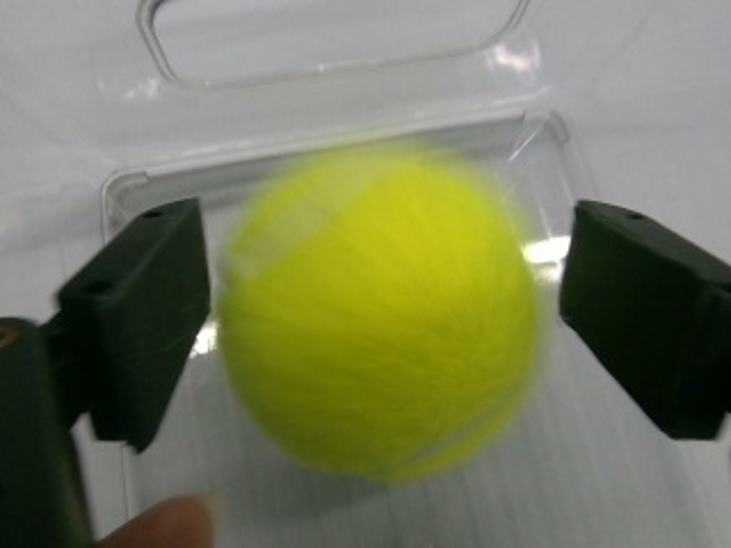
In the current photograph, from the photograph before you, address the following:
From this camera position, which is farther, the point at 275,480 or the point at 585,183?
the point at 585,183

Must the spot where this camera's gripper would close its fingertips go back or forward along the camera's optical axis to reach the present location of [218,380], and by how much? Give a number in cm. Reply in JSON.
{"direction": "forward", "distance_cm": 2.9}

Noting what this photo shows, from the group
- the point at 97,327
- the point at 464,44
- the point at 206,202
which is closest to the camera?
the point at 97,327

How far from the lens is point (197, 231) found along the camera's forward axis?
98 millimetres

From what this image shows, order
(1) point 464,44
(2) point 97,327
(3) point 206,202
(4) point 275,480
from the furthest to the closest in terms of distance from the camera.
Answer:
(1) point 464,44, (3) point 206,202, (4) point 275,480, (2) point 97,327

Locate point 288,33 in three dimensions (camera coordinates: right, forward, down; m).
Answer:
(-0.027, 0.175, -0.086)

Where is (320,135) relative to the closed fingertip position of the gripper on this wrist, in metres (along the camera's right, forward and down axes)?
(-0.017, 0.055, -0.041)

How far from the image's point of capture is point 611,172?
0.544 ft

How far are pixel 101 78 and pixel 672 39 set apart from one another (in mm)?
205

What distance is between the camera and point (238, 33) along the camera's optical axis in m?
0.173

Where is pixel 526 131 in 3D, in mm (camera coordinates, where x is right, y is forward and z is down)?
(54, 168, -48)

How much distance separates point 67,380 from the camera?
0.070 meters

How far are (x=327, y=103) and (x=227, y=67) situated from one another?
38 mm

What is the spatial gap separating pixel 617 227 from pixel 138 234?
0.285 ft

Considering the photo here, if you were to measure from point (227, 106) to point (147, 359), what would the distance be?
113mm

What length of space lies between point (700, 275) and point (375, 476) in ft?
0.295

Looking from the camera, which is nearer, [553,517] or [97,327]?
[97,327]

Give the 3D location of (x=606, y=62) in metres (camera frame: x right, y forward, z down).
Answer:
(0.087, 0.179, -0.076)

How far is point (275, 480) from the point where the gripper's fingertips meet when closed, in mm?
69

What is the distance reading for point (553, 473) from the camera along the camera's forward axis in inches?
5.34

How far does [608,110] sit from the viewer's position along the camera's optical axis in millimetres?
173

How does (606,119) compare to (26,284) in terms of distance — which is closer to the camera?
(26,284)

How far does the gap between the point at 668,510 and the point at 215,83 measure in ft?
0.618

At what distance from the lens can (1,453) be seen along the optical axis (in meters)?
0.052

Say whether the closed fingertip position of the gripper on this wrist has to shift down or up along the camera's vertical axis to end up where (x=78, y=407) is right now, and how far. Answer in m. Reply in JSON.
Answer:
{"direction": "down", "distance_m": 0.025}

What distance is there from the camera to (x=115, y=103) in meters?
0.164

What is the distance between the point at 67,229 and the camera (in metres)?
0.152
